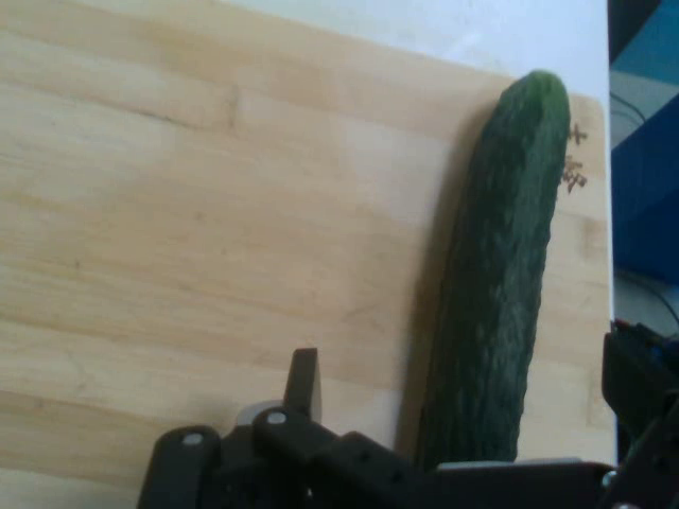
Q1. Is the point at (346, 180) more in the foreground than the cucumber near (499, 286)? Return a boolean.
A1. false

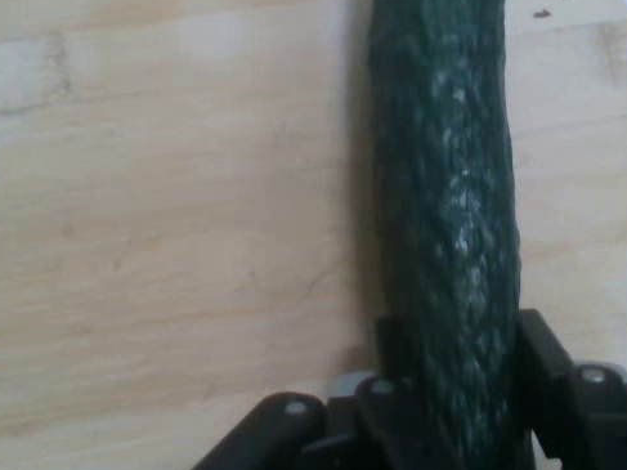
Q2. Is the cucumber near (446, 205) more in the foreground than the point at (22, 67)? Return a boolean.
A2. true

